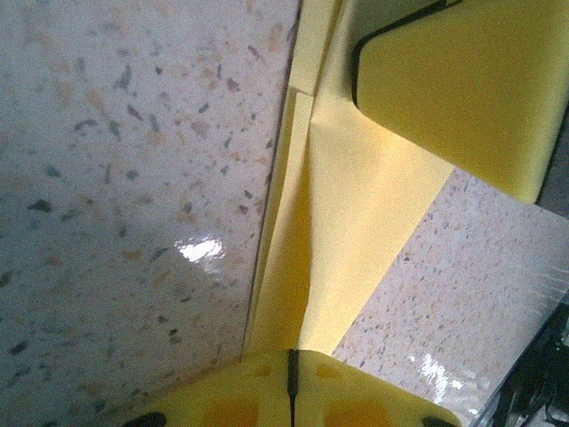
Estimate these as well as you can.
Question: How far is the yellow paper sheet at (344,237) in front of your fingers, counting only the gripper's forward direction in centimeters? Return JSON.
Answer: {"estimate_cm": 2.5}

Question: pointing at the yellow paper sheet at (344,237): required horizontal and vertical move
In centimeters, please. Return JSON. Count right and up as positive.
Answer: {"right_cm": 1.3, "up_cm": 2.3}

